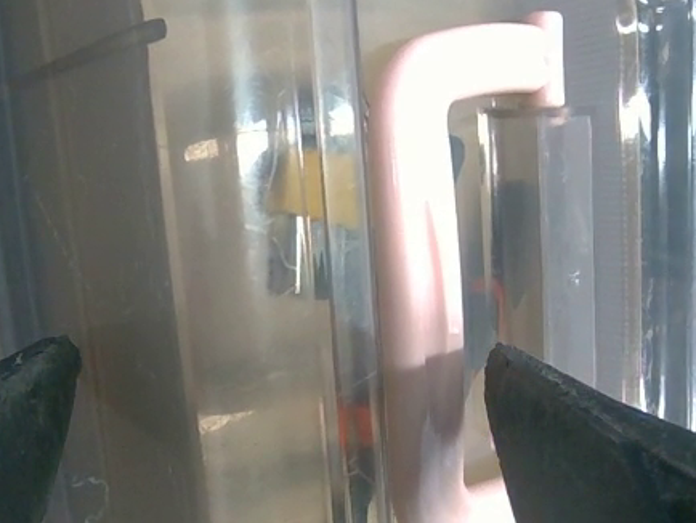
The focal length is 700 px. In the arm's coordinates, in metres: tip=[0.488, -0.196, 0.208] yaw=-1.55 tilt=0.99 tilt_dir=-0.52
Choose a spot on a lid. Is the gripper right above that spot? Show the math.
Lid: at (231, 170)
Spot straight below the gripper: (278, 355)
Offset right in the image ≈ -0.022 m
Offset up in the image ≈ 0.037 m
Image right, in the arm's axes = (cos(yaw), sin(yaw)) = (cos(-1.55), sin(-1.55)) = (0.021, -1.000)
Image up, in the arm's axes = (-sin(yaw), cos(yaw)) = (1.000, 0.021)
Move = offset right × image right + offset up × image up = -0.022 × (0.021, -1.000) + 0.037 × (1.000, 0.021) = (0.037, 0.023) m
New position = tip + move = (0.488, -0.196) + (0.037, 0.023) = (0.525, -0.173) m
Distance to move = √(0.037² + 0.023²) = 0.044 m
Lined up (within 0.02 m)? 0.044 ≥ 0.02, so no
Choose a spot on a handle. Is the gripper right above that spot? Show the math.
Handle: at (422, 284)
Spot straight below the gripper: (278, 355)
Offset right in the image ≈ 0.011 m
Offset up in the image ≈ 0.017 m
Image right, in the arm's axes = (cos(yaw), sin(yaw)) = (cos(-1.55), sin(-1.55)) = (0.021, -1.000)
Image up, in the arm's axes = (-sin(yaw), cos(yaw)) = (1.000, 0.021)
Move = offset right × image right + offset up × image up = 0.011 × (0.021, -1.000) + 0.017 × (1.000, 0.021) = (0.017, -0.011) m
New position = tip + move = (0.488, -0.196) + (0.017, -0.011) = (0.505, -0.207) m
Distance to move = √(0.017² + (-0.011)²) = 0.02025 m
Lined up (within 0.02 m)? 0.02025 ≥ 0.02, so no
